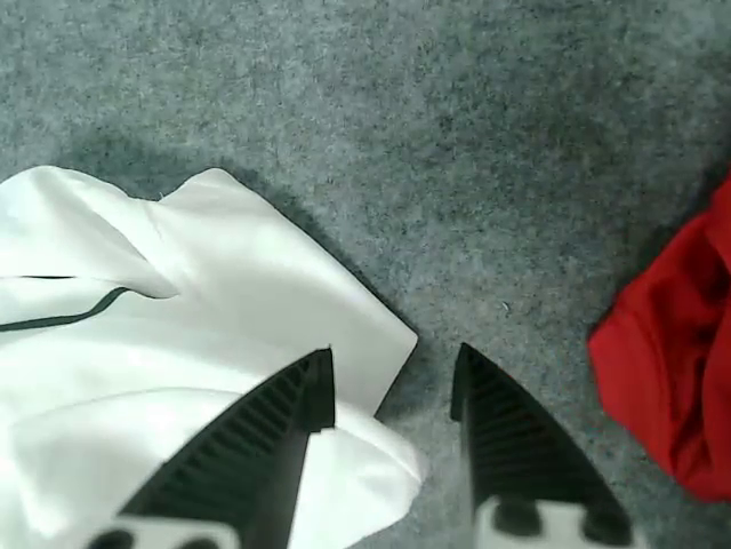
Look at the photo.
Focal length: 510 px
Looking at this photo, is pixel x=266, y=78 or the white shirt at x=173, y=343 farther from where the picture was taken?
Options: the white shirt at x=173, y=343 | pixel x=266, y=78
pixel x=266, y=78
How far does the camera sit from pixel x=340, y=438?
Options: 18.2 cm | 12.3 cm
18.2 cm
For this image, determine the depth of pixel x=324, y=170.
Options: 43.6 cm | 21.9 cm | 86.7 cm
21.9 cm
